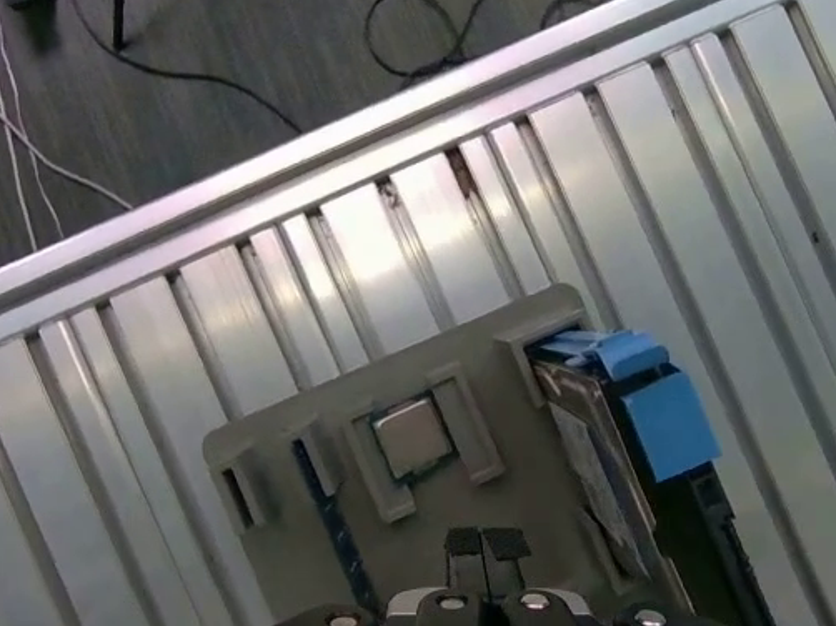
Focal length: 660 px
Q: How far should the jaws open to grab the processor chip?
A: 0.032 m
